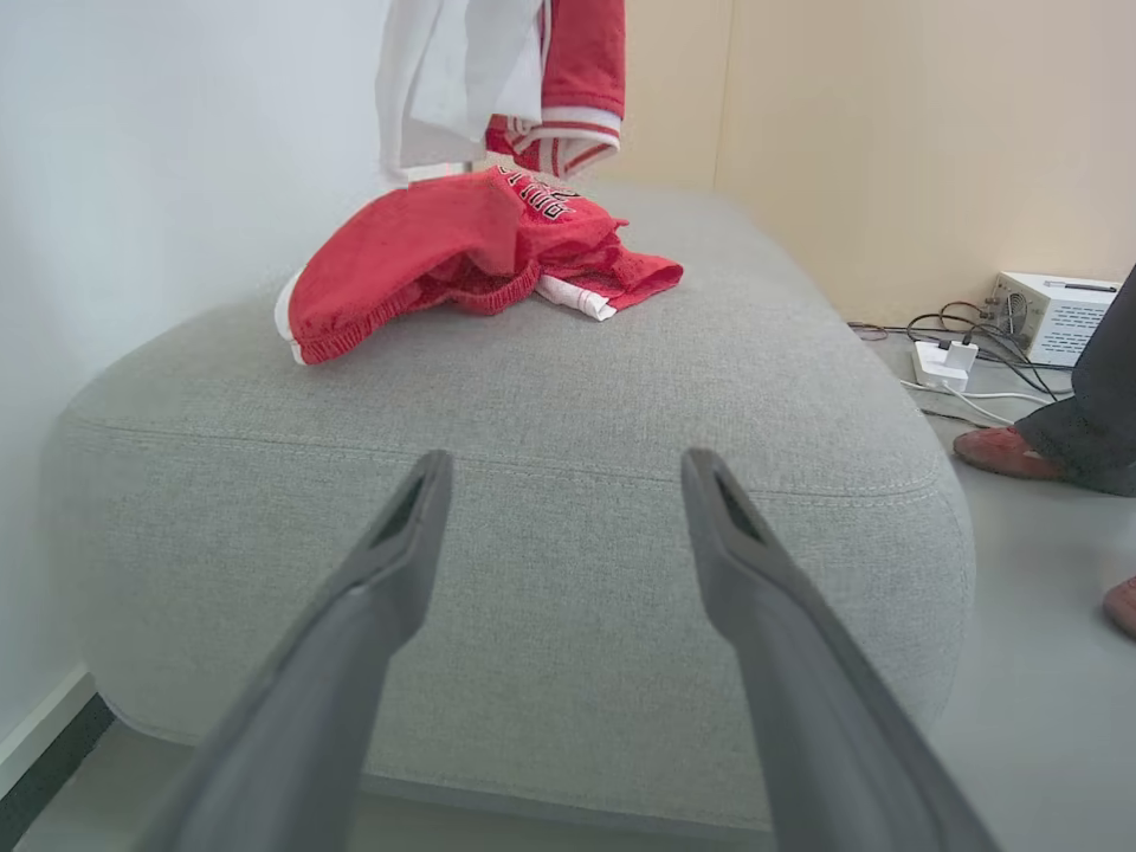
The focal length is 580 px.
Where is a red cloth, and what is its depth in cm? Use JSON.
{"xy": [457, 240], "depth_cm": 30.1}
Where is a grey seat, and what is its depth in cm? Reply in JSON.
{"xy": [231, 457], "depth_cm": 29.4}
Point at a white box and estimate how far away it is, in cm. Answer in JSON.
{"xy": [1046, 305], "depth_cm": 115.5}
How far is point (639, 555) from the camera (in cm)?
27.3
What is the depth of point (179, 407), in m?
0.31
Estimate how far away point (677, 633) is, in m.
0.27
